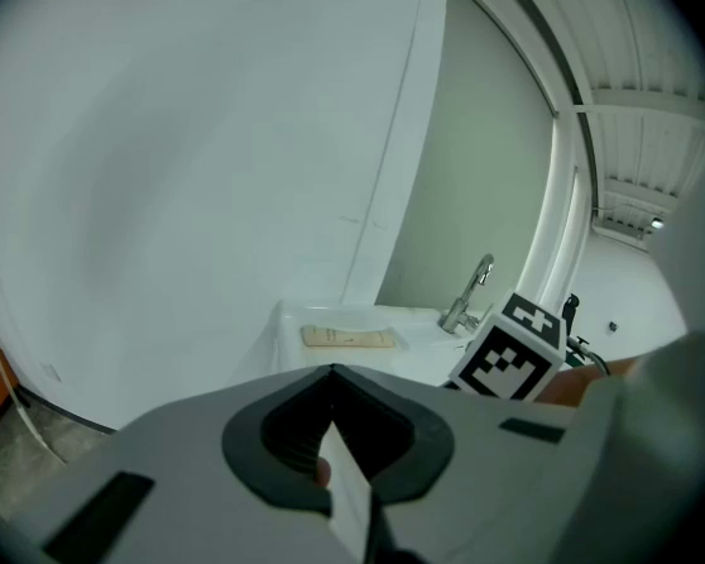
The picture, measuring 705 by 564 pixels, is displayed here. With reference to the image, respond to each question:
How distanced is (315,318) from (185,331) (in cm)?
29.9

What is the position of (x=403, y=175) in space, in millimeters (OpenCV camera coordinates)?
(117, -235, 385)

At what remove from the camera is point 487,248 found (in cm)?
93.3

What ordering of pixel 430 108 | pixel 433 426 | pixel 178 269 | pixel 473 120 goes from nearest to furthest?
pixel 433 426, pixel 178 269, pixel 430 108, pixel 473 120

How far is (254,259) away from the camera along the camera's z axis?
33.9 centimetres

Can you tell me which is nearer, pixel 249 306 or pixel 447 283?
pixel 249 306

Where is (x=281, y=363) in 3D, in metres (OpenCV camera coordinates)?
(-0.127, 0.150, 0.318)

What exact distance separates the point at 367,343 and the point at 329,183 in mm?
335

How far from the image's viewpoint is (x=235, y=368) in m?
0.409

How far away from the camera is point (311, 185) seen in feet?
1.072

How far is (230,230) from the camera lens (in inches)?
11.81

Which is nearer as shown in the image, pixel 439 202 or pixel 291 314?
pixel 291 314

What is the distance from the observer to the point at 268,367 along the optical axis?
0.439 m

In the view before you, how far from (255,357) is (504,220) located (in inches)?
52.38

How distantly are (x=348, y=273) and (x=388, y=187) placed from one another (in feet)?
0.688

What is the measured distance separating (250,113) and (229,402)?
15.74 inches

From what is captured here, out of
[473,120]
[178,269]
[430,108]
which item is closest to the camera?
[178,269]

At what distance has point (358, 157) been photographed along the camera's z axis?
33.7cm

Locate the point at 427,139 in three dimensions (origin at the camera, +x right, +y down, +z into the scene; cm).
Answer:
(27.6, -49.5, 55.9)

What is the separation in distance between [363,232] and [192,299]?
0.387 metres

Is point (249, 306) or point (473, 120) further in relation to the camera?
point (473, 120)

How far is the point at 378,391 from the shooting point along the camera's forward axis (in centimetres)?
8.1

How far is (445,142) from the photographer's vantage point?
586 millimetres
